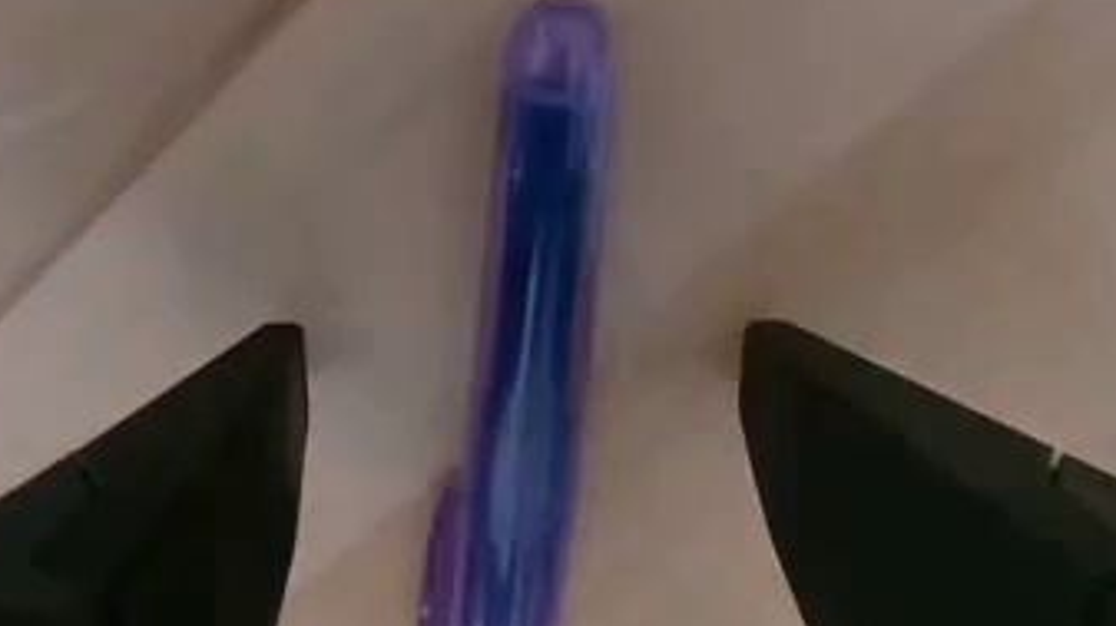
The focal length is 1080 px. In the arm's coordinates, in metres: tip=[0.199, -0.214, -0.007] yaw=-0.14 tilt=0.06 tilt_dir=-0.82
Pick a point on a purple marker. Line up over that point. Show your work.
Purple marker: pixel (514, 365)
Going straight down, the gripper lands at: (535, 375)
Error right in the image ≈ -0.002 m
Error up in the image ≈ 0.001 m
Image right, in the arm's axes = (cos(yaw), sin(yaw)) = (cos(-0.14), sin(-0.14)) = (0.990, -0.140)
Image up, in the arm's axes = (-sin(yaw), cos(yaw)) = (0.140, 0.990)
Move = error right · image right + error up · image up = -0.002 · (0.990, -0.140) + 0.001 · (0.140, 0.990) = (-0.002, 0.001) m
Goal = tip + move = (0.199, -0.214) + (-0.002, 0.001) = (0.197, -0.213) m
Distance to move = √((-0.002)² + 0.001²) = 0.002 m
Lined up before moving (within 0.02 m)? 0.002 < 0.02, so yes
